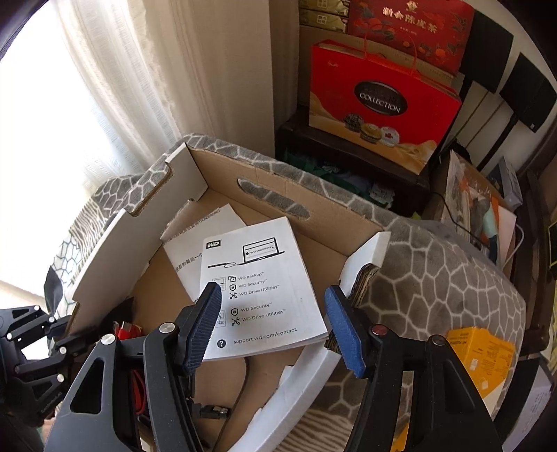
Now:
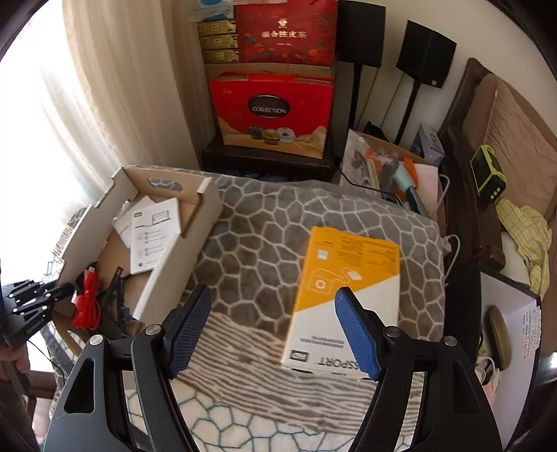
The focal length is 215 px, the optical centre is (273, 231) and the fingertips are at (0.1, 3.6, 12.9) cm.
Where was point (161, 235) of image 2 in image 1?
[264, 285]
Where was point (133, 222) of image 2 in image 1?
[204, 255]
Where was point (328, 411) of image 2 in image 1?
out of view
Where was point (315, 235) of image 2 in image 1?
[473, 340]
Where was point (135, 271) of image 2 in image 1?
[214, 356]
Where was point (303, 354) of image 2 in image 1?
out of view
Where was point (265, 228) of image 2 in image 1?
[411, 305]
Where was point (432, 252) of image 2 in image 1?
[518, 339]
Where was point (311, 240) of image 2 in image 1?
[467, 343]
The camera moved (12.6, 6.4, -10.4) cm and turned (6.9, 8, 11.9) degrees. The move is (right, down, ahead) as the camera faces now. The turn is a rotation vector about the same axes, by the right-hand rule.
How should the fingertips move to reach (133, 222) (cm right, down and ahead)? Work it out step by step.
Match in image 1: (204, 255)
Lens distortion: noticeable, but triangulation still works here
Corrected for the turn = (204, 255) rotated by (-6.9, -8, -11.9) degrees = (177, 302)
Shift in y = 302 - 222 = 80 px
Pixels from centre = 302 - 231 = 71 px
Depth = (focal length * move down - pixels from centre * move ahead) / shift = (215 * 6.4 - 71 * (-10.4)) / 80 = (1376 - (-738.4)) / 80 = 2114.4 / 80 = 26.4 cm
Right of the camera: about -20.2 cm
Down from the camera: about -1.3 cm
Offset = (right, down, depth) - fingertips = (-20.2, -1.3, 26.4) - (0.1, 3.6, 12.9) = (-20.3, -4.9, 13.5) cm
Between the fingers? no
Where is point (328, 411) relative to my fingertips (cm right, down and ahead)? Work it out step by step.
Match in image 1: out of view, so can't triangulate
Depth: about 15.3 cm
Right of the camera: about 5.6 cm
Down from the camera: about 18.1 cm
Offset = (right, down, depth) - fingertips = (5.6, 18.1, 15.3) - (0.1, 3.6, 12.9) = (5.5, 14.5, 2.4) cm
Between the fingers? no
